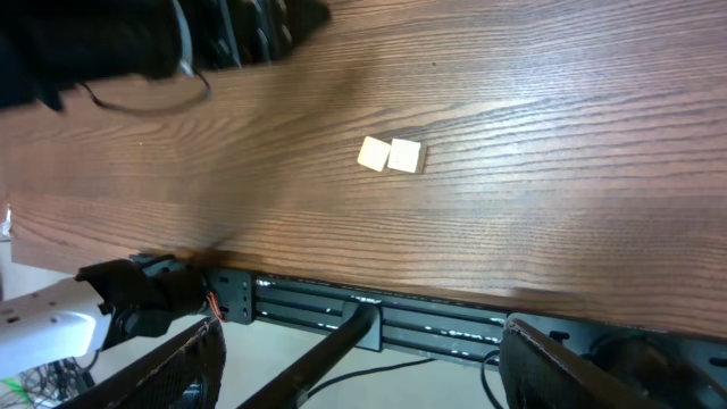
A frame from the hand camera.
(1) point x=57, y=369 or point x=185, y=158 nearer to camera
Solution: point x=185, y=158
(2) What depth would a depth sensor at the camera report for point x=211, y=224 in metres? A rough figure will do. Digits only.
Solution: 0.53
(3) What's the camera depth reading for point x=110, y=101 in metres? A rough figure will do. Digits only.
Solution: 0.60
